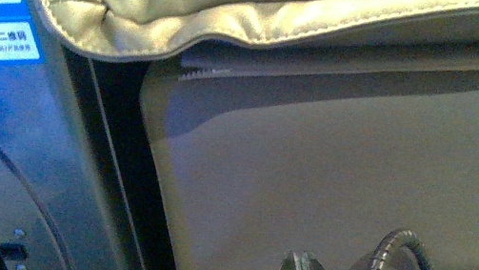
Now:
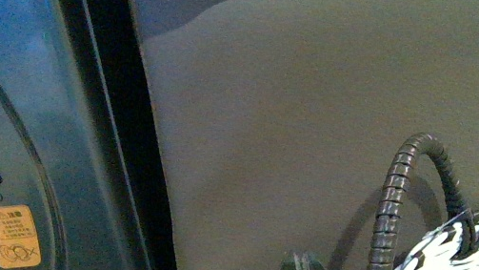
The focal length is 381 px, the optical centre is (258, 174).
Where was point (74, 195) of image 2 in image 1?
[93, 266]
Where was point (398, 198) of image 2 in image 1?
out of view
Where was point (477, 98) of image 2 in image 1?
[448, 185]
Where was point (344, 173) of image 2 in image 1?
[332, 245]
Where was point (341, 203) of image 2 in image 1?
[330, 269]
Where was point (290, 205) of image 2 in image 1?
hidden
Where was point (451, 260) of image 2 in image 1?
out of view
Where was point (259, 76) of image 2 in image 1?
[257, 170]
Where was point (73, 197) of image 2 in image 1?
[92, 268]
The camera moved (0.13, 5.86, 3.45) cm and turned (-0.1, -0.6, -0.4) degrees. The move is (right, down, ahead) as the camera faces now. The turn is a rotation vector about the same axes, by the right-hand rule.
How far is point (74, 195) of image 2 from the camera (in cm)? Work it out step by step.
Match in image 1: (93, 266)
Lens distortion: small
Without the rotation = (93, 266) rotated by (0.1, 0.6, 0.4) degrees = (97, 264)
Parallax in y = 264 - 195 = 69 px
Pixels from centre = 264 - 174 = 90 px
Depth = (focal length * move down - pixels from centre * move ahead) / parallax = (381 * 5.86 - 90 * 3.45) / 69 = (2232.66 - 310.5) / 69 = 1922.16 / 69 = 27.9 cm
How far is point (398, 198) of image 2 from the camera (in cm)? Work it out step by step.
Match in image 1: out of view, so can't triangulate
Estimated depth ≈ 17.0 cm
